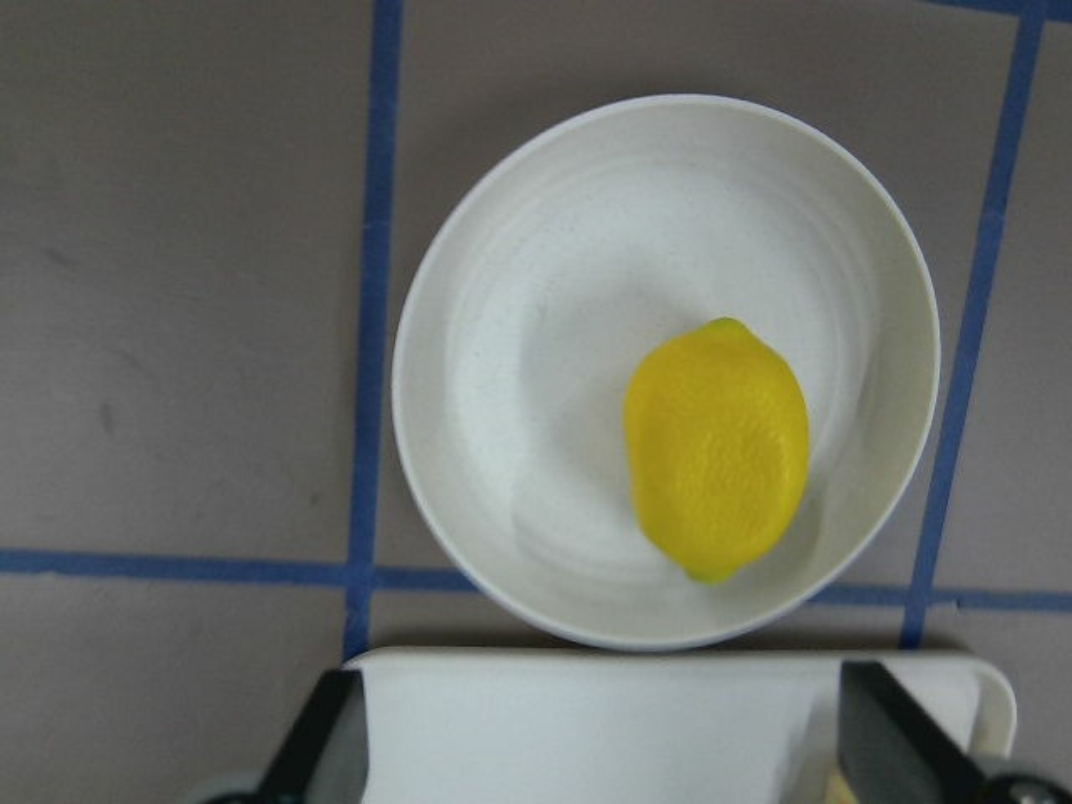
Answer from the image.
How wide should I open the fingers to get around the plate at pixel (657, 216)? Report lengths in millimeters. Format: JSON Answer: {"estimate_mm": 199}
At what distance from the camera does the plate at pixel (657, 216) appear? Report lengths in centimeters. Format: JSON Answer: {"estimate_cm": 28.4}
